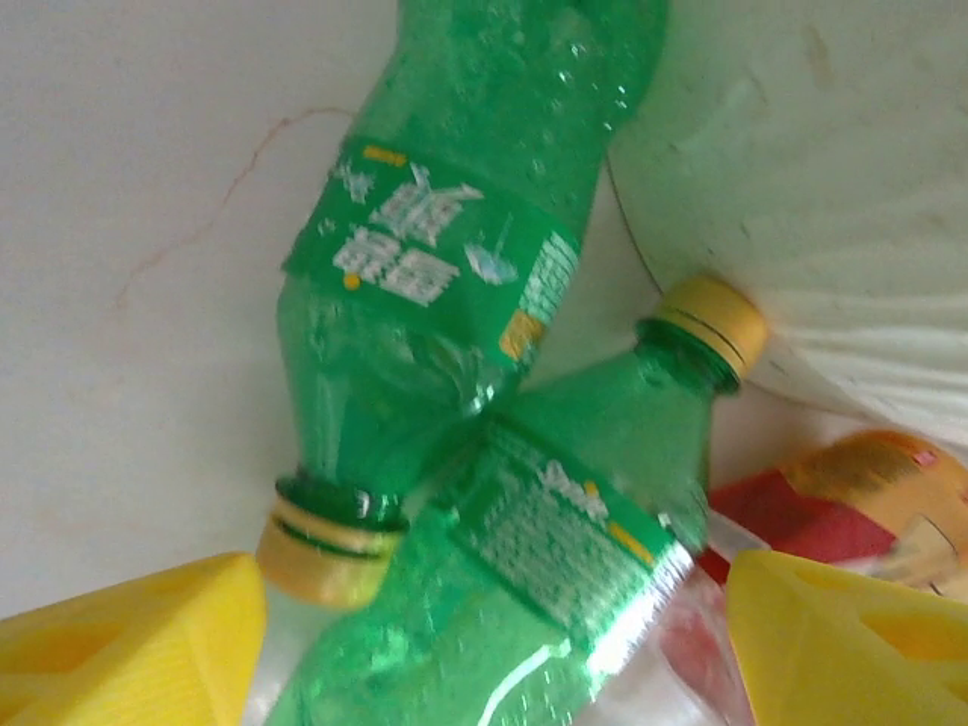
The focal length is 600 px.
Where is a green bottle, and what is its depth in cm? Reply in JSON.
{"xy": [530, 581], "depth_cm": 12.2}
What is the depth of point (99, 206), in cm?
14.4
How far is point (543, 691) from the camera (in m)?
0.124
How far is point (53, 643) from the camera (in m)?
0.070
